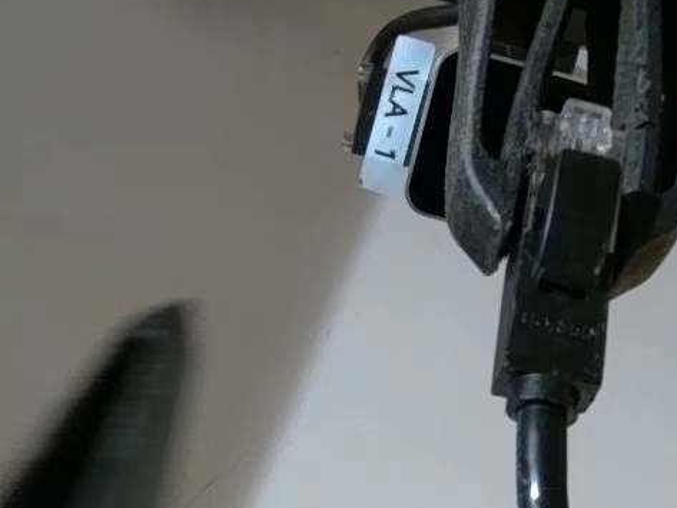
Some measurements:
Q1. Not the pixel distance, the real one: how far is point 186,66 from point 308,231?
[a] 3.7 inches [b] 7.4 inches
A1. [a]

Q2. Find the distance between point 368,467 and the camera.
[a] 30.2 inches [b] 15.1 inches [c] 60.3 inches
A2. [b]

Q3. How far back from the lens is point 308,231?
[a] 10.2 inches [b] 27.6 inches [c] 16.8 inches [d] 45.5 inches
A3. [c]

Q4. What's the camera's distance to point 138,235?
[a] 9.0 inches [b] 15.7 inches
A4. [b]

